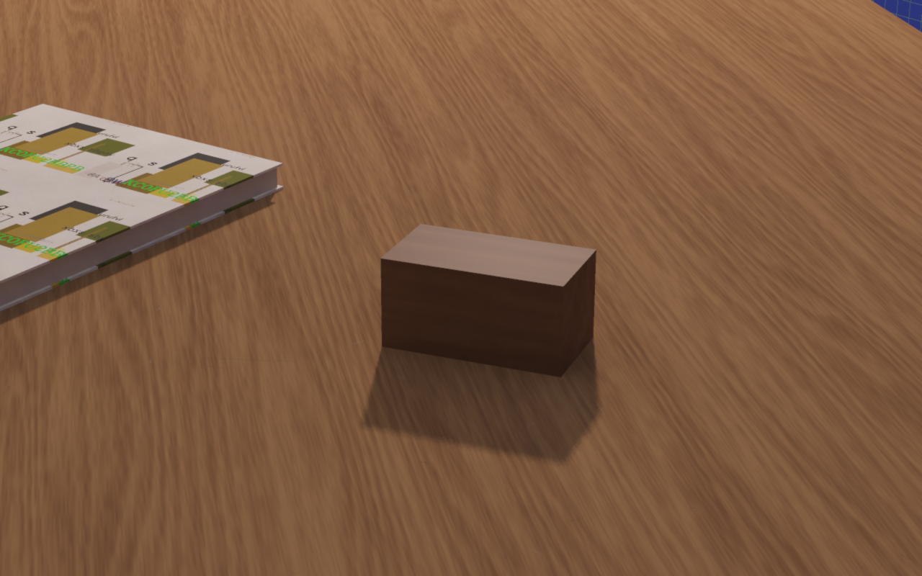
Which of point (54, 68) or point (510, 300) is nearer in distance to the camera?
point (510, 300)

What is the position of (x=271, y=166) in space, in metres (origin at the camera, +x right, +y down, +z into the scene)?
(-0.078, -0.050, 0.791)

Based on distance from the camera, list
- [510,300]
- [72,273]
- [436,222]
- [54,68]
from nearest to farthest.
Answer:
1. [510,300]
2. [72,273]
3. [436,222]
4. [54,68]

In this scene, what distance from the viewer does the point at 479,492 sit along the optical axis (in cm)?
56.0

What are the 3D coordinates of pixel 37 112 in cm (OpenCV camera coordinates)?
(-19.0, -7.9, 85.7)

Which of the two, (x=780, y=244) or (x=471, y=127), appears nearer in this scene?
(x=780, y=244)

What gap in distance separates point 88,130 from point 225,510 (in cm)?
32.8

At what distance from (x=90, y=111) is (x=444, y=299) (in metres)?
0.321

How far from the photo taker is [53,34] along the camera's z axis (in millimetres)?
1019

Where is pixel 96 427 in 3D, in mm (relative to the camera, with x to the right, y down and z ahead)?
(-114, 44, 597)

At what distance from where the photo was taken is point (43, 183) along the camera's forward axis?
0.771 metres

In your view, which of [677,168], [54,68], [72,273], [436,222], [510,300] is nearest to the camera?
[510,300]

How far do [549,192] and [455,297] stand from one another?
0.560 feet

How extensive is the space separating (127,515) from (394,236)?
0.756 feet

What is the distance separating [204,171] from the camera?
2.574ft

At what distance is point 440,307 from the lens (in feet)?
2.097

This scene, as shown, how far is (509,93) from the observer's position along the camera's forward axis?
3.035 feet

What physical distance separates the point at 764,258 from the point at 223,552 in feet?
0.931

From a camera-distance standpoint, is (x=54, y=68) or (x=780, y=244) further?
(x=54, y=68)

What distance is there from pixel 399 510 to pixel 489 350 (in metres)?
0.102

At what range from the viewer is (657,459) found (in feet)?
1.899

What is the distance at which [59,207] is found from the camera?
0.745m

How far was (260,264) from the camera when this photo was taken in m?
0.722
